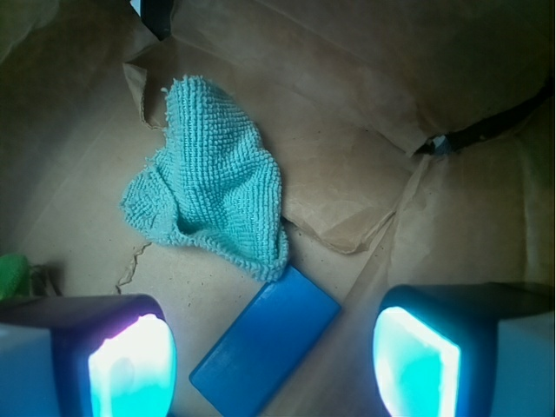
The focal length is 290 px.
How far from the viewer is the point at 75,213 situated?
14.9 centimetres

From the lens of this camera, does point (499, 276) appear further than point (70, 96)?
No

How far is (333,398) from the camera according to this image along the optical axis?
105mm

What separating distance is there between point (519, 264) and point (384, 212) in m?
0.058

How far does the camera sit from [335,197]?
126 millimetres

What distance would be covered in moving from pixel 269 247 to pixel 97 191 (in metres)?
0.102

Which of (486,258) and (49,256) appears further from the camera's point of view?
(49,256)

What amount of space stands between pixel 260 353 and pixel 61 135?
0.509 ft

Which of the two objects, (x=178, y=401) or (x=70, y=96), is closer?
(x=178, y=401)

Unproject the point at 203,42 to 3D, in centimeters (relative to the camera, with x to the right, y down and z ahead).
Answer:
(-3.3, -9.3, 15.4)

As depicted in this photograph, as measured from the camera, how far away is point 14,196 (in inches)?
5.76

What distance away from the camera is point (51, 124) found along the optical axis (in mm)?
149

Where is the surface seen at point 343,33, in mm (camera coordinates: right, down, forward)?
(34, -77, 120)

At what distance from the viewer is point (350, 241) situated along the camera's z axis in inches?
4.74

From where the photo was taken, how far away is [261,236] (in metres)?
0.112

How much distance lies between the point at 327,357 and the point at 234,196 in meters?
0.073

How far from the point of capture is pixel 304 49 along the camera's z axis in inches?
5.39

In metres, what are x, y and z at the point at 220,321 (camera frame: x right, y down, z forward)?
(-0.019, 0.047, 0.121)

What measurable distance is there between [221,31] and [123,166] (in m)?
0.088

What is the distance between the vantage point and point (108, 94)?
16.0 centimetres

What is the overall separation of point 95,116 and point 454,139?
0.605ft
